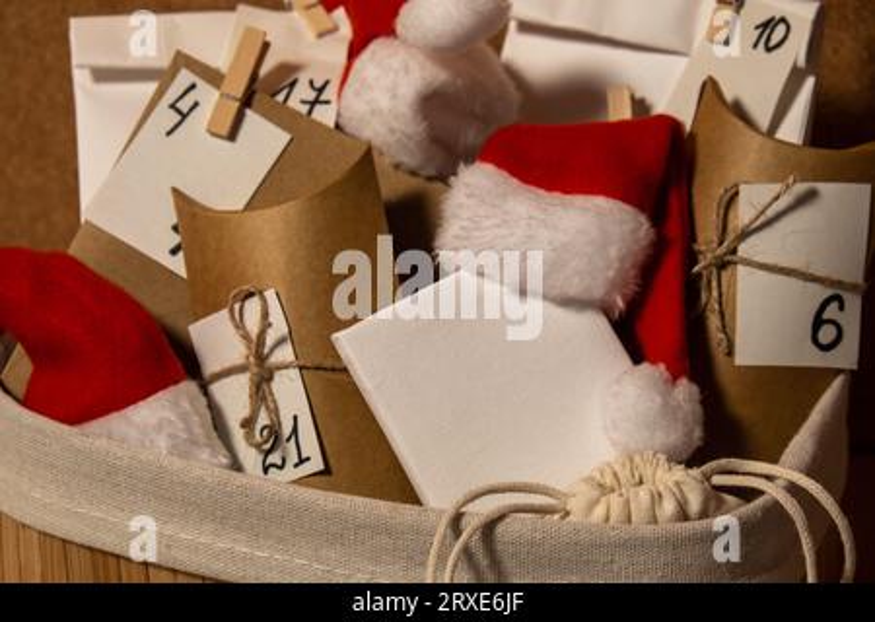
At full length, the number tag at (236, 395) measures close to 2.3 inches.
The number tag at (236, 395) is roughly 1.2 inches across.
The width across the kraft paper envelope at (308, 306) works out to 2.6 inches.
From the image, the width of the white paper envelope at (485, 389) is estimated at 3.3 inches.
